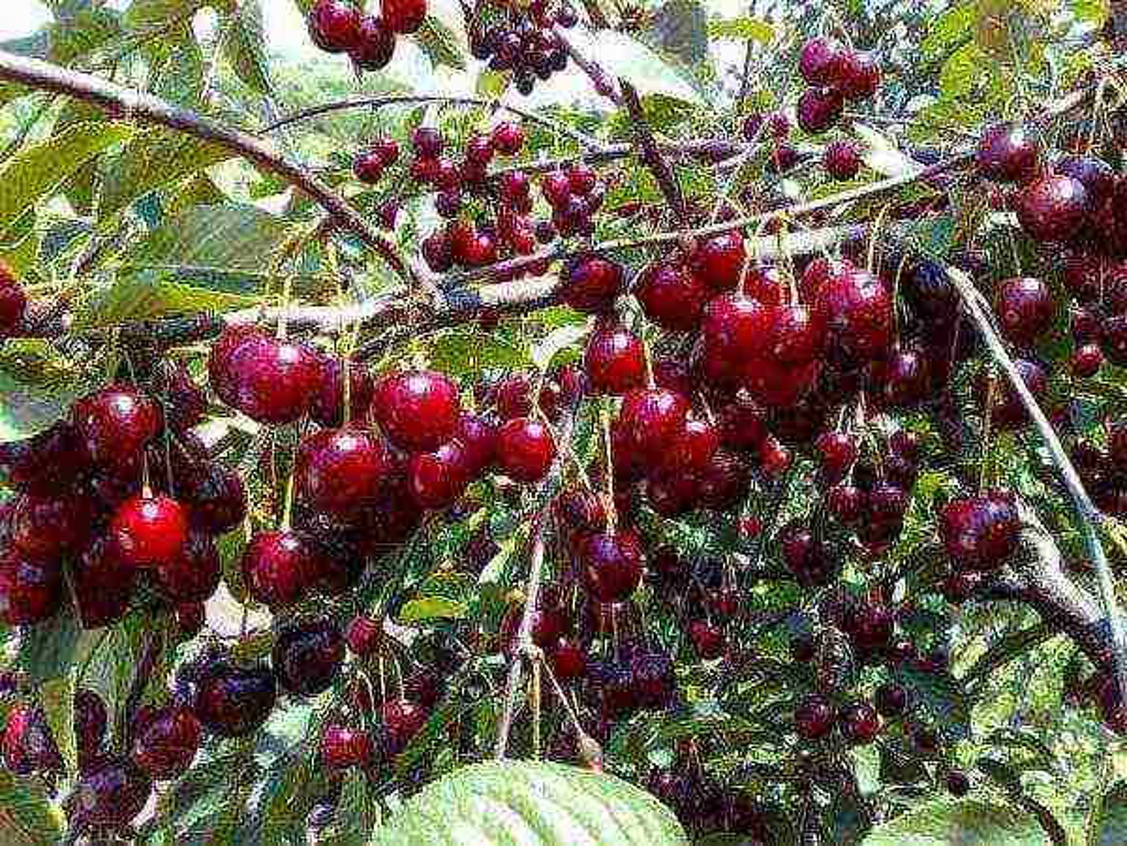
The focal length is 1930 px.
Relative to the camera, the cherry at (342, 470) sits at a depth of 0.418 m.
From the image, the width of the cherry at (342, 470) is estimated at 0.020 m.
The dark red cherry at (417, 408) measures 0.019 m across.
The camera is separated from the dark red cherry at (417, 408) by 0.423 m.
